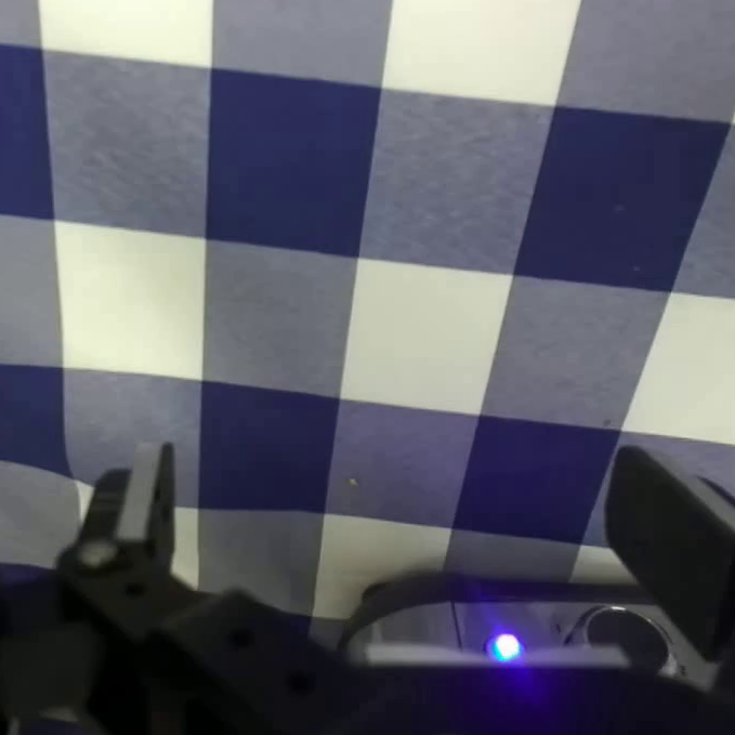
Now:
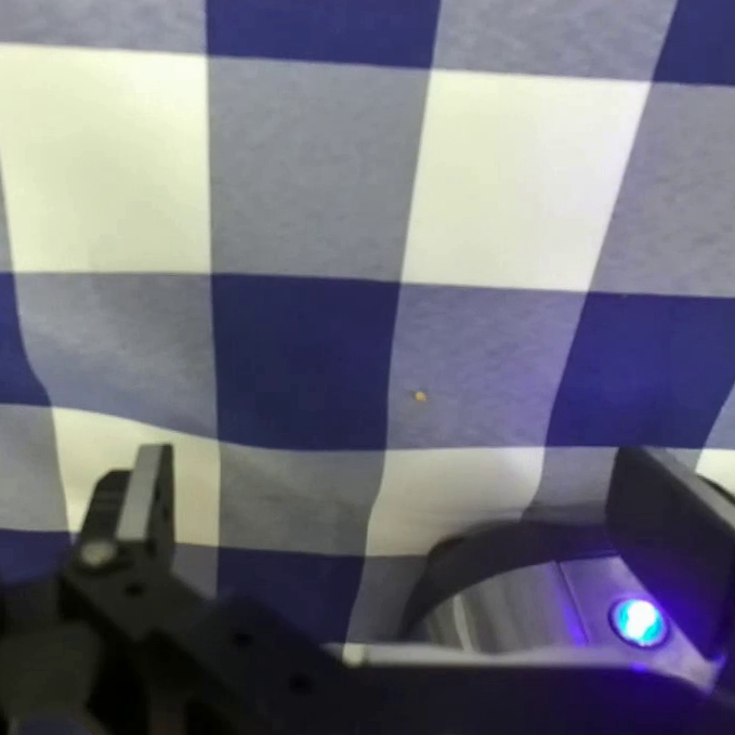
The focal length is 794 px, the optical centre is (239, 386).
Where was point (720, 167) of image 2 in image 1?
[567, 334]
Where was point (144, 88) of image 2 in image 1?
[162, 255]
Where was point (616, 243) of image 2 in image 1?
[498, 382]
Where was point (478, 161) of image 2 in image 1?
[394, 318]
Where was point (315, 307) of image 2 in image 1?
[278, 411]
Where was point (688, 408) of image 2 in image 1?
[560, 508]
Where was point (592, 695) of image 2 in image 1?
on the gripper
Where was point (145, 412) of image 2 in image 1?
hidden
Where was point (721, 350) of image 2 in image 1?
[585, 466]
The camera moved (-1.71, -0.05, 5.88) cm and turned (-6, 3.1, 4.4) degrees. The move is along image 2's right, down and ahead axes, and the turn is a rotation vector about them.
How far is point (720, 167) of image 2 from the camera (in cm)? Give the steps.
In image 1: (567, 334)
Lens distortion: small
With the camera's turn undone = (567, 334) rotated by (6, -3.1, -4.4) degrees = (514, 228)
Parallax in x = 514 - 720 = -206 px
Pixels from centre = 514 - 239 = 275 px
Depth = (focal length · move right - pixels from centre · move ahead) / parallax = (794 · (-1.71) - 275 · 5.88) / (-206) = (-1357.74 - 1617) / (-206) = -2974.74 / (-206) = 14.4 cm
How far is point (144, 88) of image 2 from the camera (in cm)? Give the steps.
In image 1: (162, 255)
Lens distortion: small
With the camera's turn undone = (162, 255) rotated by (6, -3.1, -4.4) degrees = (103, 175)
Parallax in y = 175 - 88 = 87 px
Pixels from centre = 175 - 386 = -211 px
Depth = (focal length · move down - pixels from centre · move ahead) / parallax = (794 · (-0.05) - (-211) · 5.88) / 87 = (-39.7 - (-1240.68)) / 87 = 1200.98 / 87 = 13.8 cm
